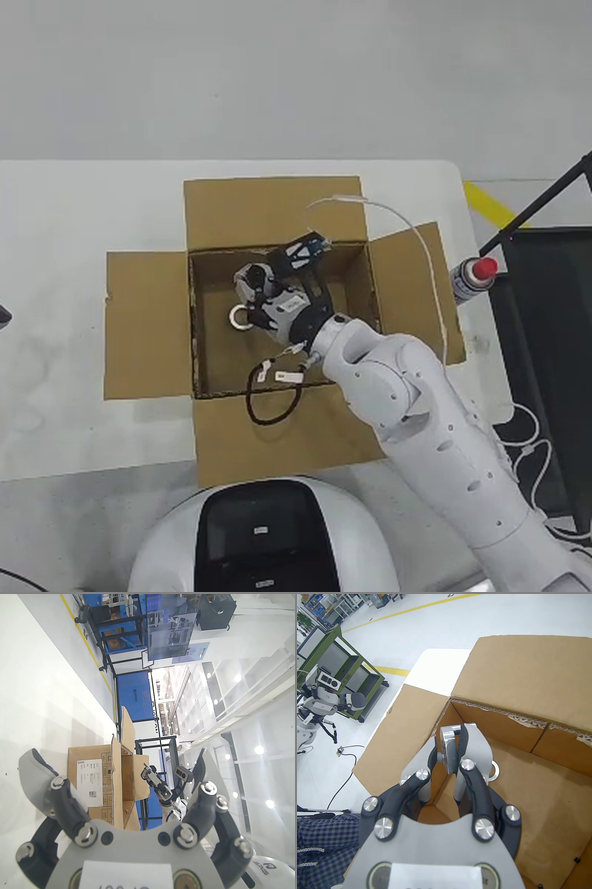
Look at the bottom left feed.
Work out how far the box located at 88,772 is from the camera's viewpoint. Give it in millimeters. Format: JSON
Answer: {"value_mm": 351}
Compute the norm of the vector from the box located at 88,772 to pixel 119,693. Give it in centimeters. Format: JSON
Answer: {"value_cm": 366.7}
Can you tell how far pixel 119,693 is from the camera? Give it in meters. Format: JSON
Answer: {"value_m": 3.674}
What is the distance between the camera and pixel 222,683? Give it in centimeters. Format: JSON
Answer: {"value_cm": 464.1}
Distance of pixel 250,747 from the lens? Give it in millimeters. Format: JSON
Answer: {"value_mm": 4404}
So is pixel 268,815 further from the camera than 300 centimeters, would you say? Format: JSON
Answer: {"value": true}
